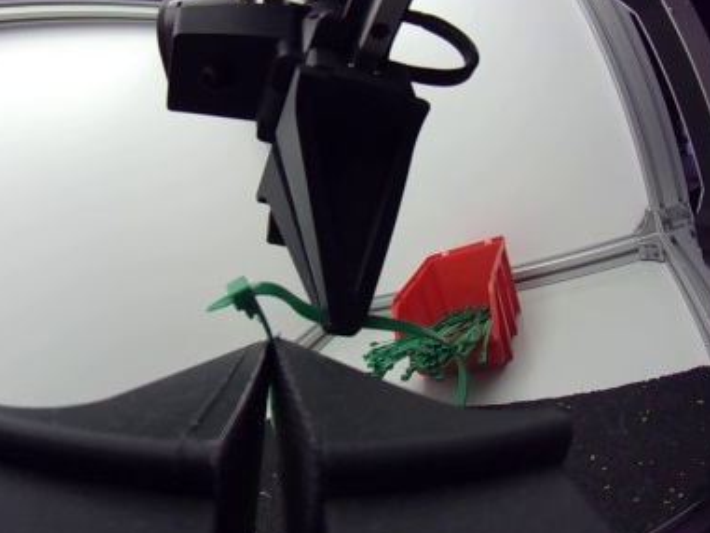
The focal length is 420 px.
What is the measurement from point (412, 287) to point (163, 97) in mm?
563

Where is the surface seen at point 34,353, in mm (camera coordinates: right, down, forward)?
(-411, 125, 430)

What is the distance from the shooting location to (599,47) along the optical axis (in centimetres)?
55.3

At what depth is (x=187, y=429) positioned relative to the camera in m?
0.043

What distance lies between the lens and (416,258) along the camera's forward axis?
866 millimetres

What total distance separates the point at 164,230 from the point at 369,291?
617mm

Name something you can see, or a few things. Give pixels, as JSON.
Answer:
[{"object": "green cable tie", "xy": [246, 293]}]

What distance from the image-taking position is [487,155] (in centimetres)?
72.9

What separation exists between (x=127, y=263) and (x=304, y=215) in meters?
0.558

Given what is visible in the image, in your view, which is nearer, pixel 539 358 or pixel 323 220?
pixel 323 220

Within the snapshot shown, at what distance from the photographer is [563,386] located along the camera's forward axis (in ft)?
1.417

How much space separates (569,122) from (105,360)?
2.739 ft

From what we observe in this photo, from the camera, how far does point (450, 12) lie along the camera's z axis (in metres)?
0.655

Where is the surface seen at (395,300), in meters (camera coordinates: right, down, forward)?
(0.058, 0.048, 0.586)

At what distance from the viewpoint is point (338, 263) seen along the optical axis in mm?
122

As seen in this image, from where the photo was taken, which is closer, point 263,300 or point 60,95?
point 60,95

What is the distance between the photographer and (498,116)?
69.4 cm

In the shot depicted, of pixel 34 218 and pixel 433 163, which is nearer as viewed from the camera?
pixel 34 218
